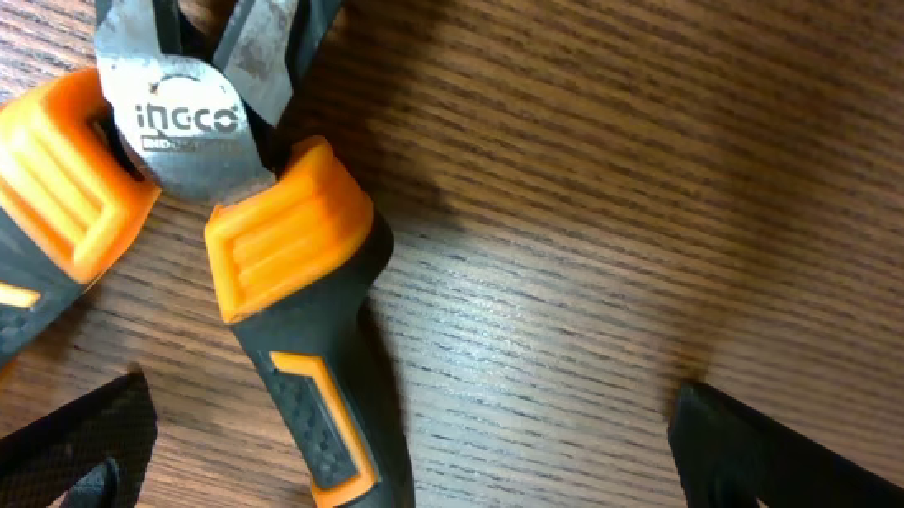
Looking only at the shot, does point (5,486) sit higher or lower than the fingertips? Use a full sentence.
Point (5,486) is lower in the shot.
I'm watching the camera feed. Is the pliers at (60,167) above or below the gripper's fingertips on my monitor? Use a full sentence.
In the picture, the pliers at (60,167) is above the gripper's fingertips.
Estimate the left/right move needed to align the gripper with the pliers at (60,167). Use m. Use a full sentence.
The off-center distance of the pliers at (60,167) from the gripper centerline is 0.036 meters left.
